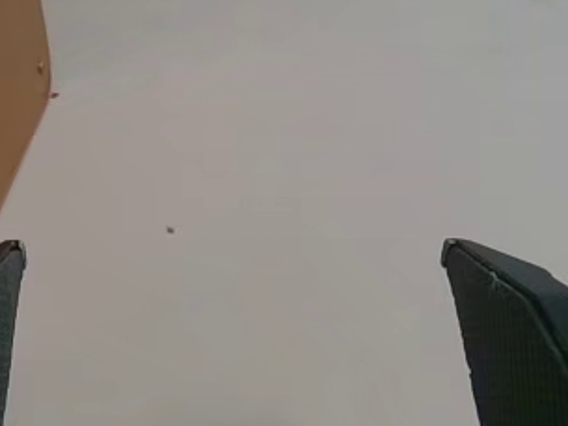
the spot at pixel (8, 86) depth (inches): 9.7
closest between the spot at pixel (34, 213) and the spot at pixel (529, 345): spot at pixel (529, 345)
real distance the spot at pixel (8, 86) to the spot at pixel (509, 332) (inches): 8.1
